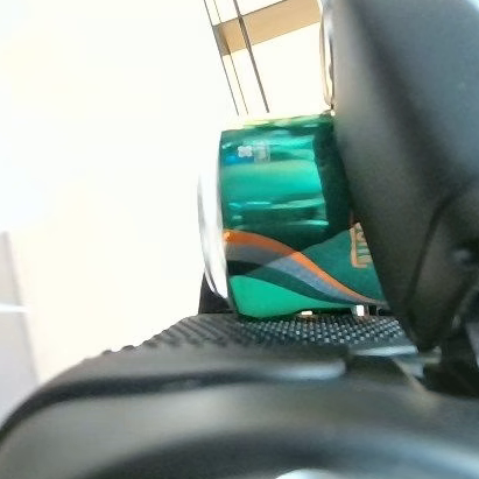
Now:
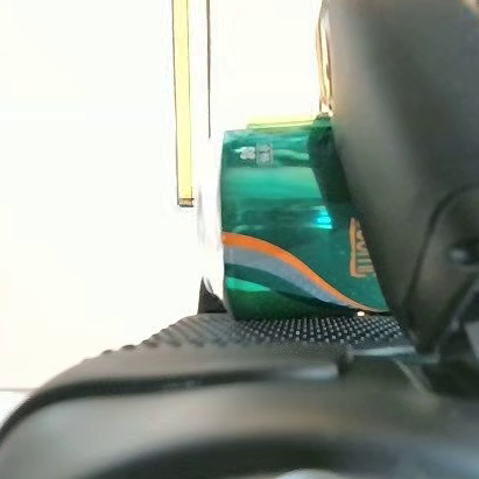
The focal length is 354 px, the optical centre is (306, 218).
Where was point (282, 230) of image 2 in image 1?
moved
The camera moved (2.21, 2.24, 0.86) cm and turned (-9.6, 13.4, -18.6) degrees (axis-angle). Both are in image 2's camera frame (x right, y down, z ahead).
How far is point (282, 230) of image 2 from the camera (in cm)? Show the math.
Same point in image 1: it moved, so can't triangulate
Depth ≈ 7.7 cm
